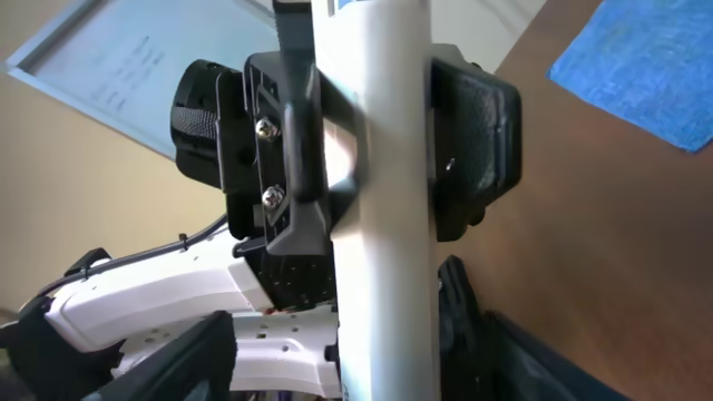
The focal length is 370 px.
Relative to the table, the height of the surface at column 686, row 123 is 0.000 metres.
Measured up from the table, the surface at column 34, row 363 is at 0.379 metres.
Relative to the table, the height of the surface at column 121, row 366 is 0.323 metres.
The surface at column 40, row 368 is 0.374 metres above the table.
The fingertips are 0.243 metres off the table.
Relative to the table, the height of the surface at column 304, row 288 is 0.230 metres.
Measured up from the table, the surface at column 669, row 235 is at 0.000 metres.
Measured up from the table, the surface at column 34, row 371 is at 0.376 metres.
